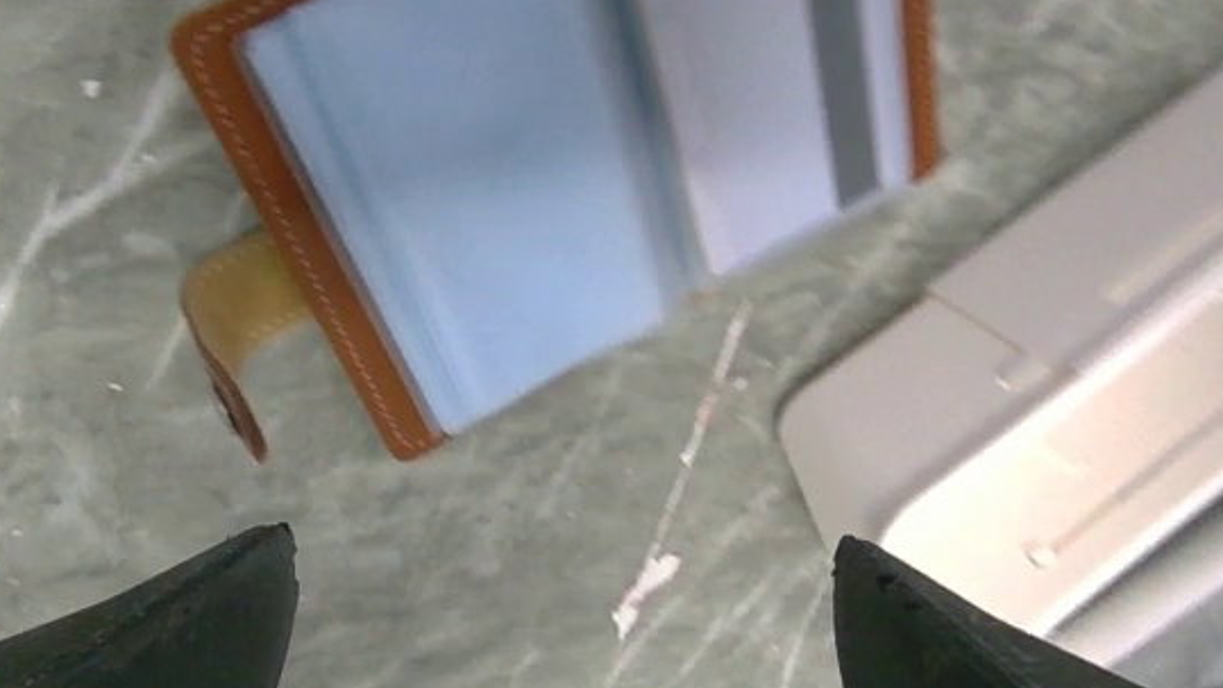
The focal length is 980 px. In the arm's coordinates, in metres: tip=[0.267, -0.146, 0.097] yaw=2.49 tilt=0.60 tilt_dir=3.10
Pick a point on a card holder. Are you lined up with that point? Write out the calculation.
Card holder: pixel (566, 91)
Where the gripper would land if lowered straight down: (400, 354)
Error right in the picture ≈ 0.037 m
Error up in the picture ≈ 0.050 m
Picture right, in the arm's axes = (cos(yaw), sin(yaw)) = (cos(2.49), sin(2.49)) = (-0.795, 0.606)
Picture up, in the arm's axes = (-sin(yaw), cos(yaw)) = (-0.606, -0.795)
Move = error right * picture right + error up * picture up = 0.037 * (-0.795, 0.606) + 0.050 * (-0.606, -0.795) = (-0.060, -0.017) m
New position = tip + move = (0.267, -0.146) + (-0.060, -0.017) = (0.207, -0.163) m
Length of the move = sqrt((-0.060)^2 + (-0.017)^2) = 0.062 m
Lined up (within 0.02 m)? 0.062 >= 0.02, so no
